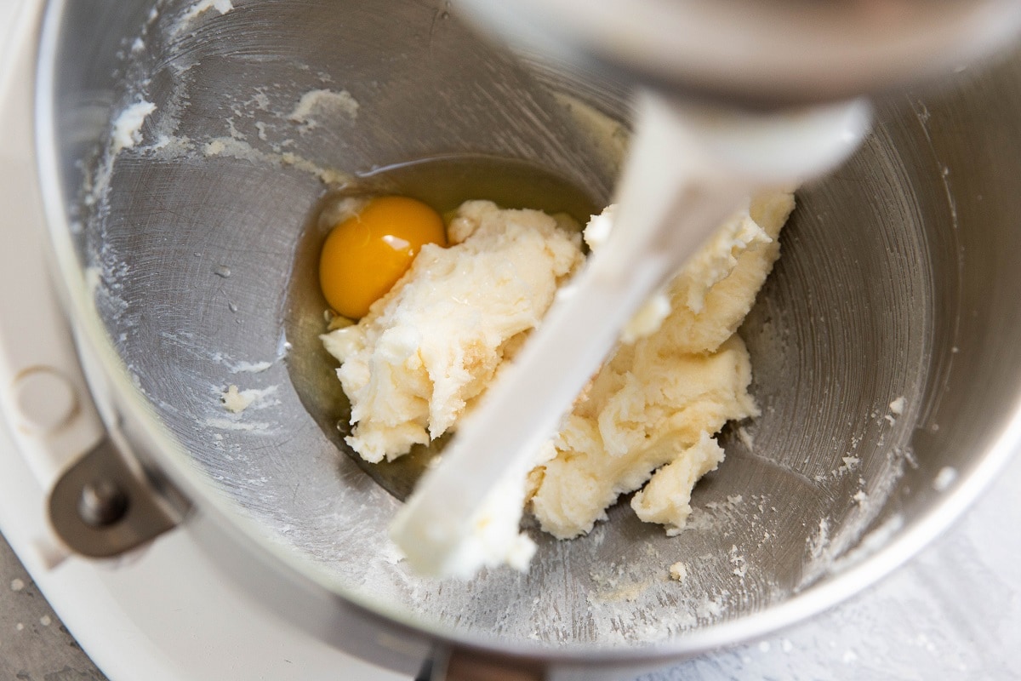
**Range to the pale yellow butter mixture? Give it in inches. Leave out the unit.**
10.9

**Measure the straight-line distance from the pale yellow butter mixture at x=617, y=404 to pixel x=362, y=565. Give it in inches. Leave out the unit.**
3.1

**Which one is farther, camera-wise: pixel x=650, y=218 or pixel x=362, y=565?**
pixel x=362, y=565

